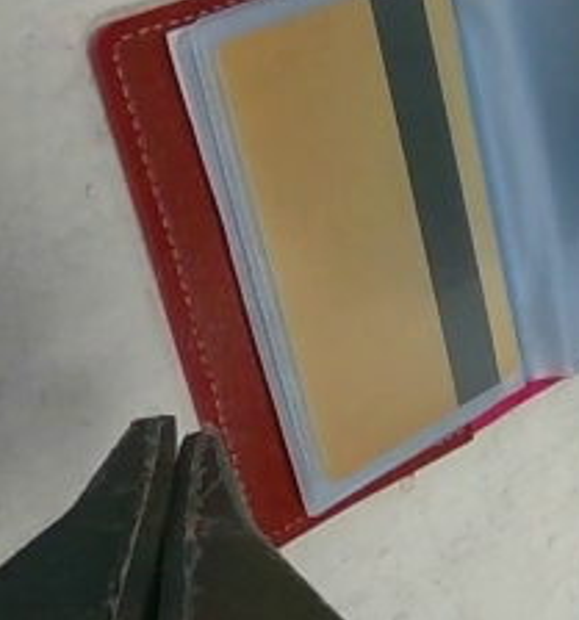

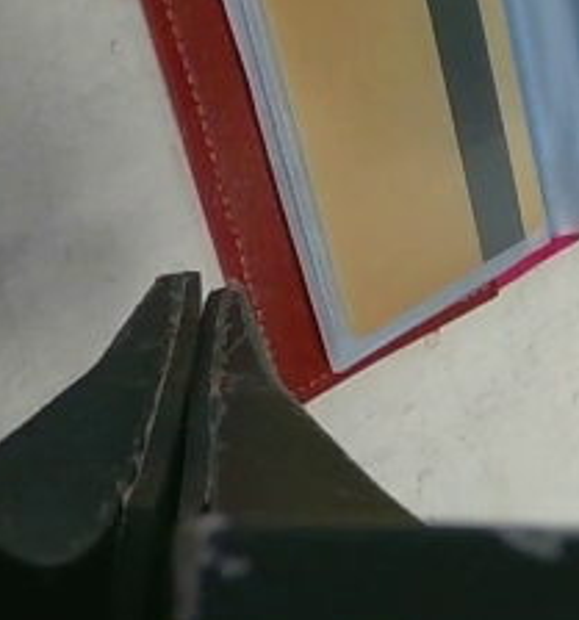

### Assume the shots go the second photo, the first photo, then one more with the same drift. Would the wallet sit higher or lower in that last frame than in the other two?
lower

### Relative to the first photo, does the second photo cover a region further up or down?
down

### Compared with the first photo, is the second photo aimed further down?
yes

